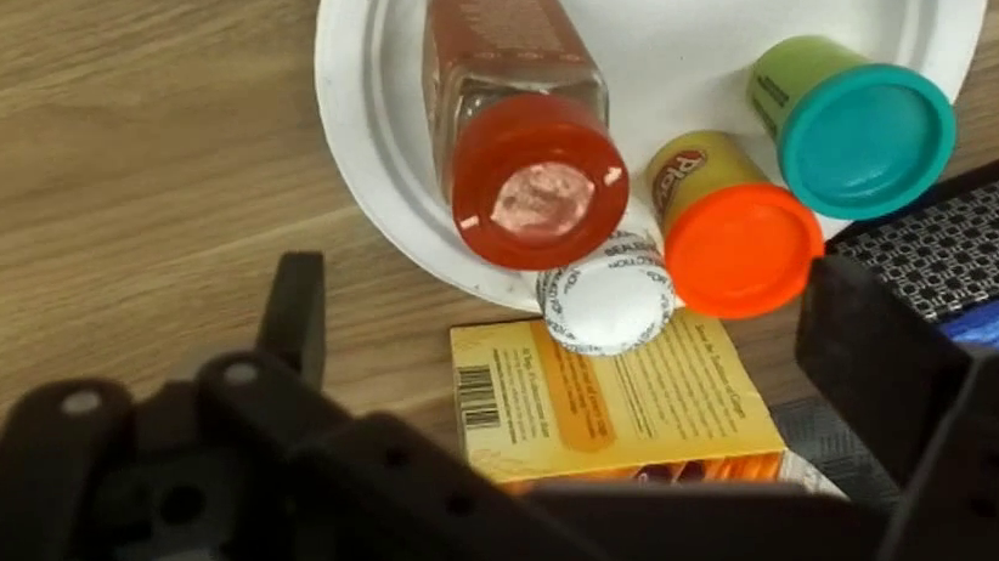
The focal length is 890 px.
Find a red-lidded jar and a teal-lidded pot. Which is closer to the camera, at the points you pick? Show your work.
Red-lidded jar: pixel (531, 168), depth ≈ 21.0 cm
Teal-lidded pot: pixel (856, 113), depth ≈ 27.3 cm
Comparison: 21.0 < 27.3
Closer to the camera: red-lidded jar
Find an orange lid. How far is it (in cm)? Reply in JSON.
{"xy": [741, 244], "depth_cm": 29.4}
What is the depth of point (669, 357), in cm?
34.8
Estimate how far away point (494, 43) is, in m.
0.243
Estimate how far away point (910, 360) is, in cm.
12.7
